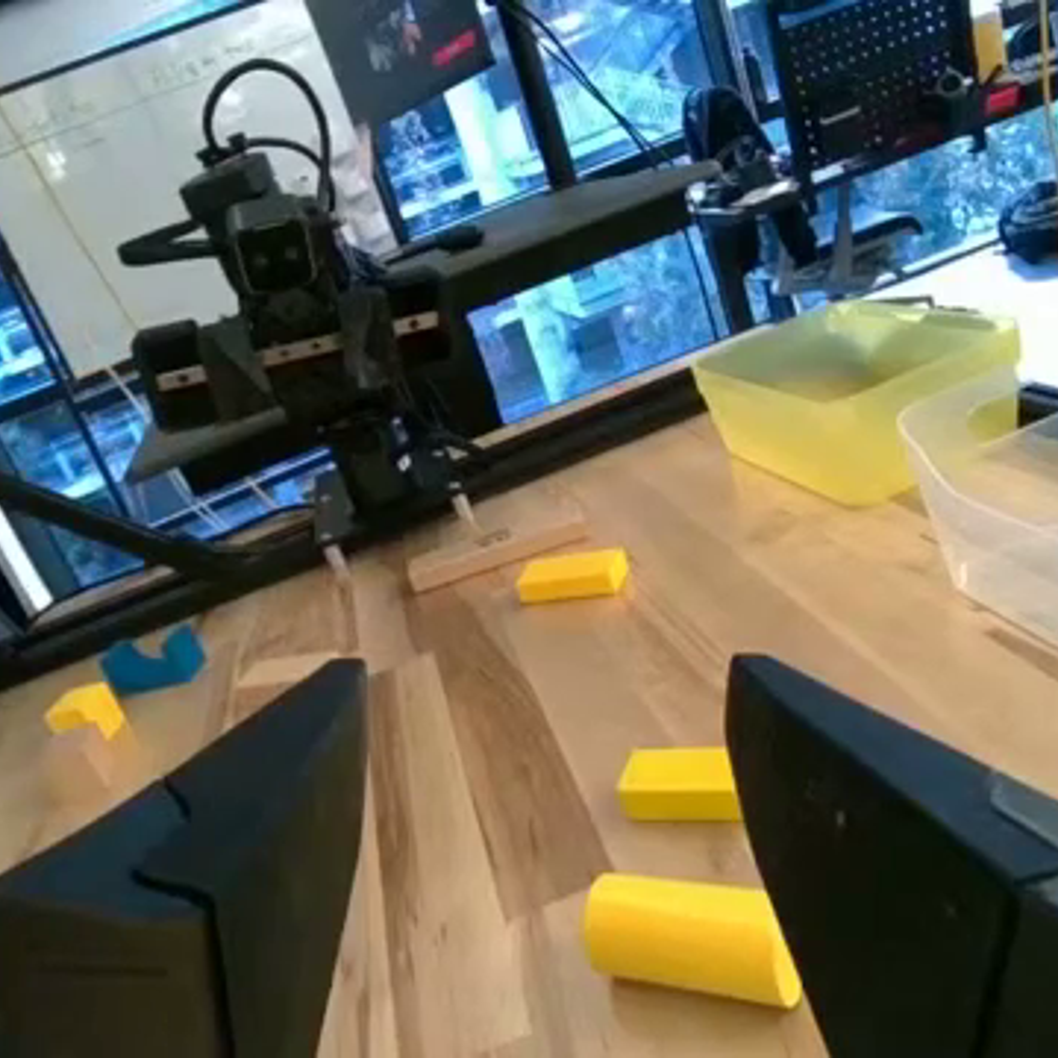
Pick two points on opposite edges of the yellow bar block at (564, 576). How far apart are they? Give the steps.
Physical span ~ 6.6 cm
Opposite edges: (517, 582), (628, 570)
Span in the image = sqrt((628 - 517)**2 + (582 - 570)**2) = 112 px
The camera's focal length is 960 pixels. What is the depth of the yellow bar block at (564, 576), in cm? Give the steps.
Distance = focal length * physical span / span in the image = 960 * 6.6 / 112 = 56.6 cm
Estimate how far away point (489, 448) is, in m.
0.81
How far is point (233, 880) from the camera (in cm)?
6.4
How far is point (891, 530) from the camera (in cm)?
50.1
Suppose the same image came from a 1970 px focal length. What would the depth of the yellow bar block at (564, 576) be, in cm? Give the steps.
Distance = focal length * physical span / span in the image = 1970 * 6.6 / 112 = 116.1 cm
